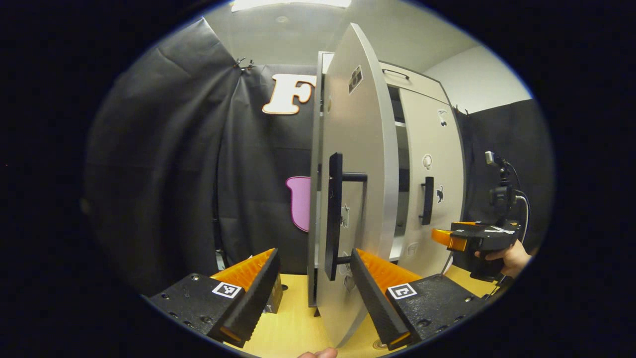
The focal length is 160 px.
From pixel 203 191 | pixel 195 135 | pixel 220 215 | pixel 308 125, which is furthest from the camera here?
pixel 308 125

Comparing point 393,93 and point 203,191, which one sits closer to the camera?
point 393,93

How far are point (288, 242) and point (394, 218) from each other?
648 millimetres

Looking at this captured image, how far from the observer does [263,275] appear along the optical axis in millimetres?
83

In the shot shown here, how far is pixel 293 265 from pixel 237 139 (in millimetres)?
716

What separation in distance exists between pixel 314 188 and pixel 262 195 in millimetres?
369

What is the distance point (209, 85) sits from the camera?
0.40 meters

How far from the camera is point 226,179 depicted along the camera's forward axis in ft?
1.89

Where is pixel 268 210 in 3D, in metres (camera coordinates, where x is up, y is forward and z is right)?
(-0.144, 0.652, -0.211)

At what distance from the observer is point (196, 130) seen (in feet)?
1.35

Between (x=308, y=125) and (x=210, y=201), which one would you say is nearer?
(x=210, y=201)

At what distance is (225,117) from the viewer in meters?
0.55

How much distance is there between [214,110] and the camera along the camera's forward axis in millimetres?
481

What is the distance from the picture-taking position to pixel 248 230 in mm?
636

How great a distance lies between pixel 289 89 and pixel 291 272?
1031 millimetres

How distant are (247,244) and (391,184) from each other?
71.5 centimetres

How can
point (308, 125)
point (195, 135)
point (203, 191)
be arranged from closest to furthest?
point (195, 135) → point (203, 191) → point (308, 125)

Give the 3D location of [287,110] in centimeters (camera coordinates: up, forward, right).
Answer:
(36.0, 63.6, -12.9)

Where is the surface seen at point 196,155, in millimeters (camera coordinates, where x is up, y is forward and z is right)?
(102, 439, -427)

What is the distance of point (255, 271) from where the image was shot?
3.44 inches

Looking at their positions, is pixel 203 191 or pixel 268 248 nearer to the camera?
pixel 203 191

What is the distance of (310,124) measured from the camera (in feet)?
2.15

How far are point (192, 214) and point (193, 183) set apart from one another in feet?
0.42
